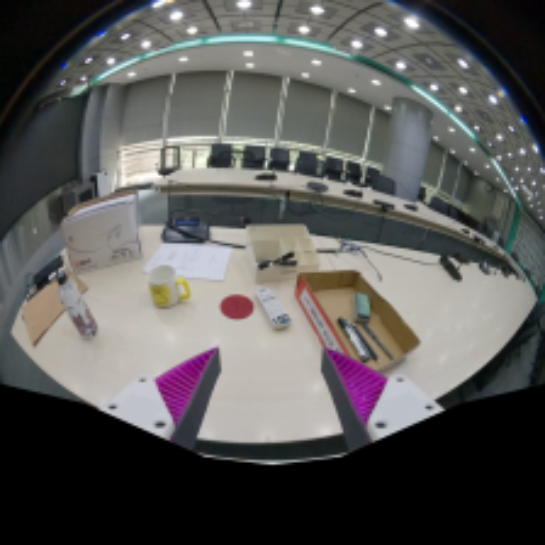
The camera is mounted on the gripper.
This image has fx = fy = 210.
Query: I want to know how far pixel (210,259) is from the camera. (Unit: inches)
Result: I'd say 28.6 in.
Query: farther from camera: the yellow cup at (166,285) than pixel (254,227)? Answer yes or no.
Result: No
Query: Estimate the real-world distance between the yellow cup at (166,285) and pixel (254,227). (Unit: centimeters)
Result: 36.4 cm
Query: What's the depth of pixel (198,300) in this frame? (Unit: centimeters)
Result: Pixel (198,300) sits about 56.2 cm away.
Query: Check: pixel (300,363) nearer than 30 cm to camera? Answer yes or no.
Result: No
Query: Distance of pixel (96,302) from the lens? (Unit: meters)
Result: Somewhere near 0.464 m.
